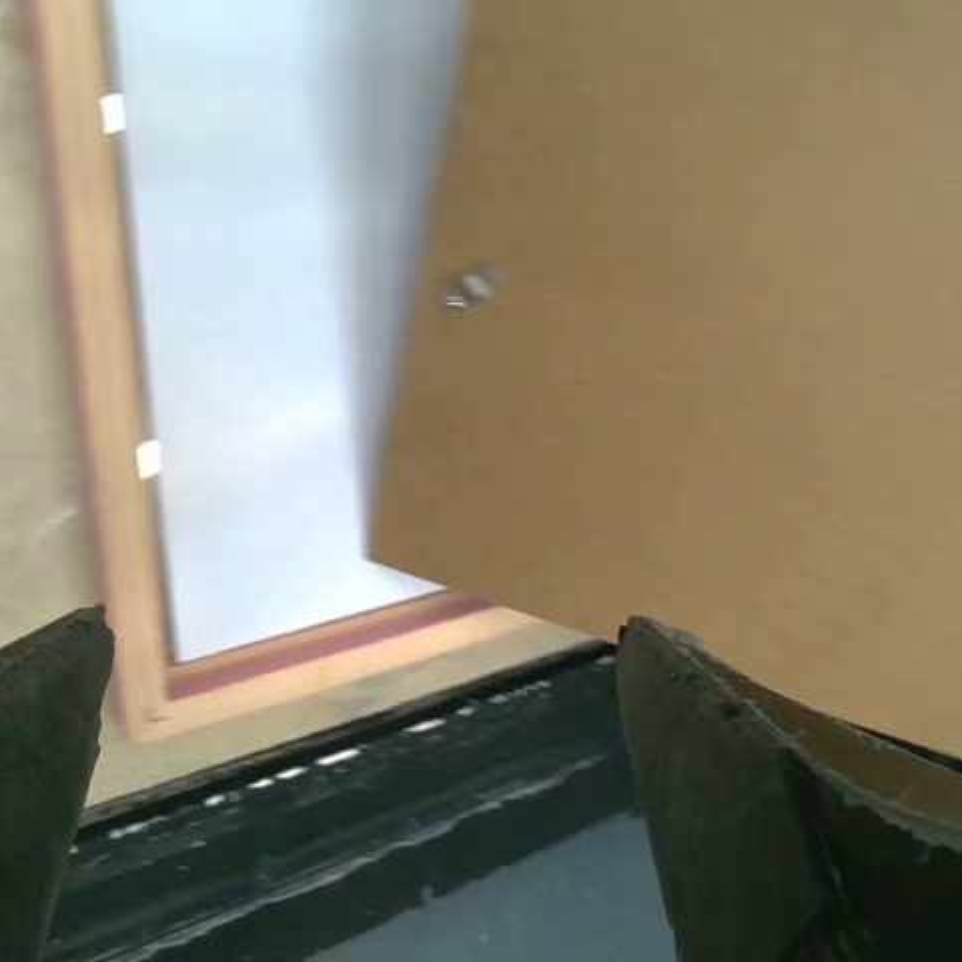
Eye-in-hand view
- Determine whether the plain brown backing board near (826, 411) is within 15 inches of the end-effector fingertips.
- yes
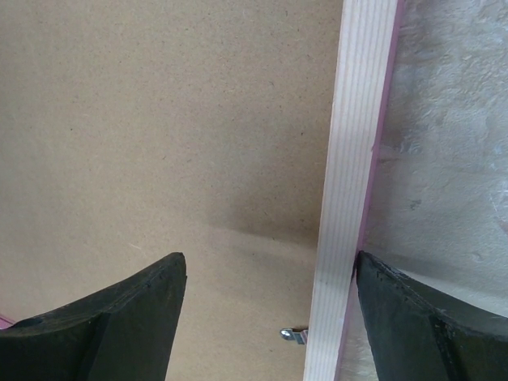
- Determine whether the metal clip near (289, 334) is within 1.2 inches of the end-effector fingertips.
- no
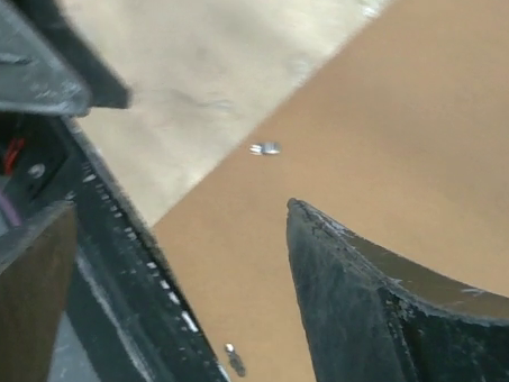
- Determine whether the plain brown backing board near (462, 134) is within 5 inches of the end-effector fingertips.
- no
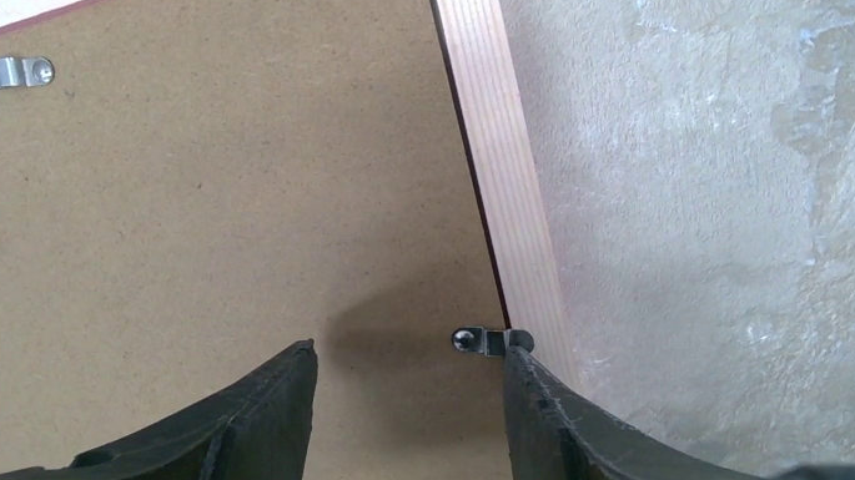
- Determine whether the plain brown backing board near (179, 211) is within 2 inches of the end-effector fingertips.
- no
